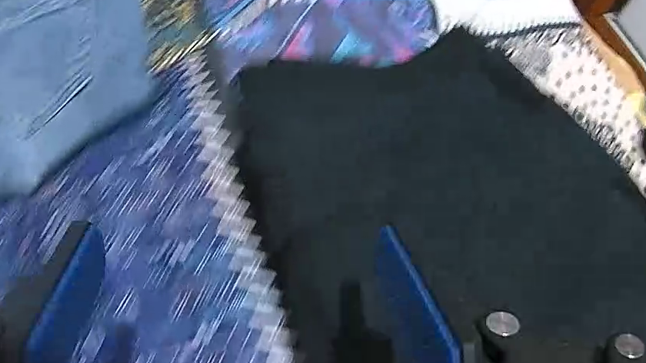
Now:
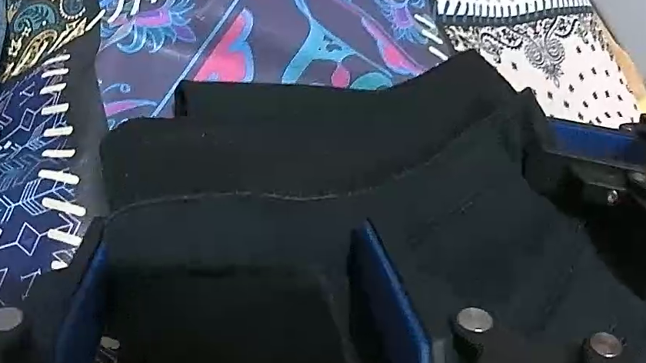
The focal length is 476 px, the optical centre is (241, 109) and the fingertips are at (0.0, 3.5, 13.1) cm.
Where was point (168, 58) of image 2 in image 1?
[261, 52]
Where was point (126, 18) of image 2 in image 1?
[234, 32]
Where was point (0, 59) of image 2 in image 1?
[148, 61]
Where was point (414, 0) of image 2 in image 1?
[420, 22]
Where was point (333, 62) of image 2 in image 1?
[361, 55]
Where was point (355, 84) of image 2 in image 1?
[374, 67]
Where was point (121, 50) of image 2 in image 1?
[233, 48]
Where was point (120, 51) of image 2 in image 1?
[233, 50]
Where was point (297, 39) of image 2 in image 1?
[337, 42]
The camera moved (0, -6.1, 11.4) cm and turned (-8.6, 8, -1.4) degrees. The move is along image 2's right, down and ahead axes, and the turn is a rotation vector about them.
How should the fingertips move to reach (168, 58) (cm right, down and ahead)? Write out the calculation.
Same point in image 1: (261, 52)
Lens distortion: small
With the camera's turn undone = (261, 52) rotated by (8.6, -8, 1.4) degrees = (196, -23)
Parallax in y = -23 - 58 = -81 px
Pixels from centre = -23 - 109 = -132 px
Depth = (focal length * move down - pixels from centre * move ahead) / parallax = (476 * (-6.1) - (-132) * 11.4) / (-81) = (-2903.6 - (-1504.8)) / (-81) = -1398.8 / (-81) = 17.3 cm
Right of the camera = (x - centre x) * depth / focal length = (168 - 241) * 17.3 / 476 = -2.7 cm
Down from the camera = (y - centre y) * depth / focal length = (58 - 109) * 17.3 / 476 = -1.9 cm
From the fingertips = (right, down, depth) - fingertips = (-2.7, -1.9, 17.3) - (0.0, 3.5, 13.1) = (-2.7, -5.4, 4.2) cm
Between the fingers? no
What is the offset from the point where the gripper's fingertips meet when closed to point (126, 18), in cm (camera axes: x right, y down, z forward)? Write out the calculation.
Same point in image 1: (234, 32)
Lens distortion: small
With the camera's turn undone = (234, 32) rotated by (8.6, -8, 1.4) degrees = (168, -46)
Parallax in y = -46 - 18 = -64 px
Pixels from centre = -46 - 109 = -155 px
Depth = (focal length * move down - pixels from centre * move ahead) / parallax = (476 * (-6.1) - (-155) * 11.4) / (-64) = (-2903.6 - (-1767)) / (-64) = -1136.6 / (-64) = 17.8 cm
Right of the camera: about -4.4 cm
Down from the camera: about -3.5 cm
From the fingertips = (right, down, depth) - fingertips = (-4.4, -3.5, 17.8) - (0.0, 3.5, 13.1) = (-4.4, -7.0, 4.7) cm
Between the fingers? no
